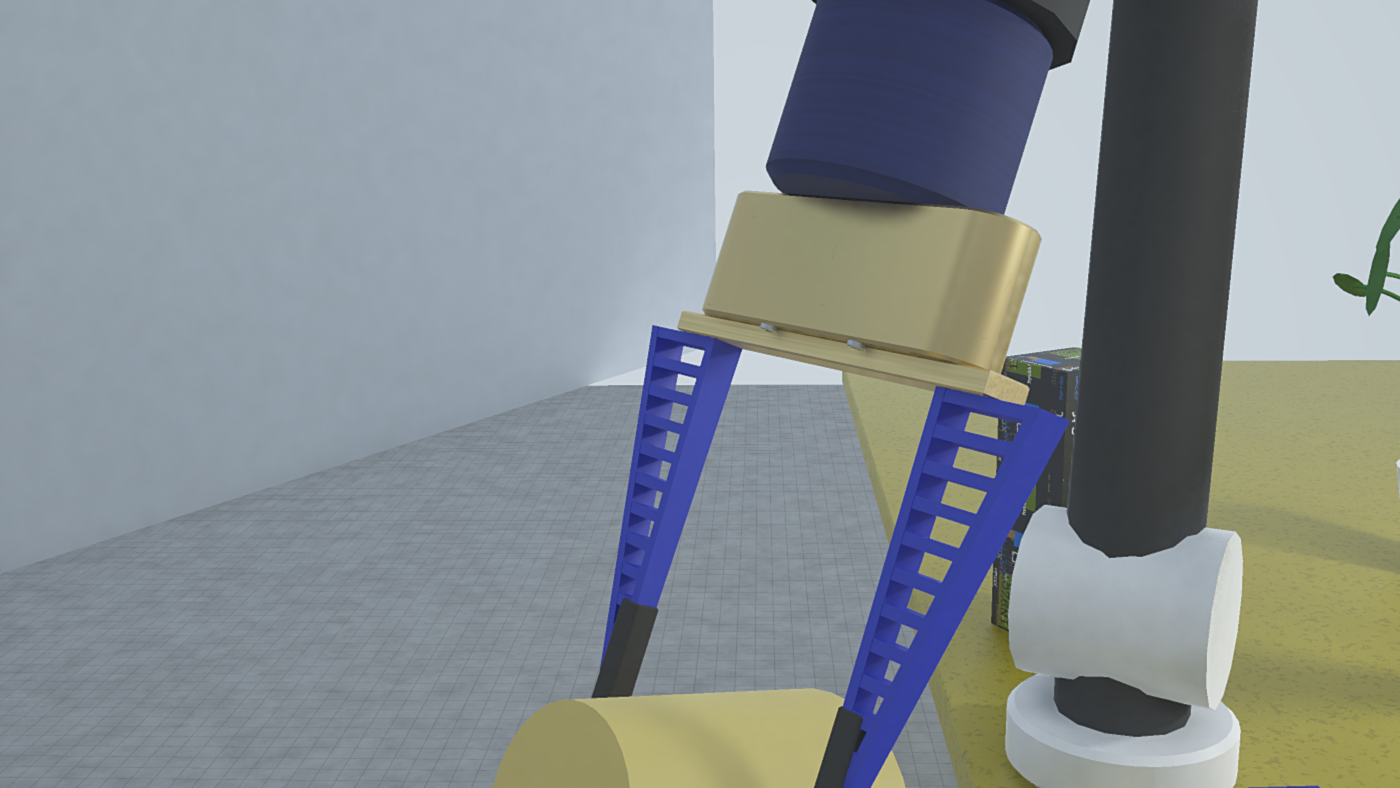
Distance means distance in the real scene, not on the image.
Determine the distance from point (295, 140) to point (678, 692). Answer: 213 centimeters
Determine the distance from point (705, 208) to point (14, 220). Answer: 315 centimeters
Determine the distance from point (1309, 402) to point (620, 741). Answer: 158 centimeters
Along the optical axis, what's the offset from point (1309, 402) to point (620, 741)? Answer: -138 centimeters
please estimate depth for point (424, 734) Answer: 233 centimeters
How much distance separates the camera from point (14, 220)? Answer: 311 centimeters
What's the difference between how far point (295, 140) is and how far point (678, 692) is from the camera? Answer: 133 centimeters
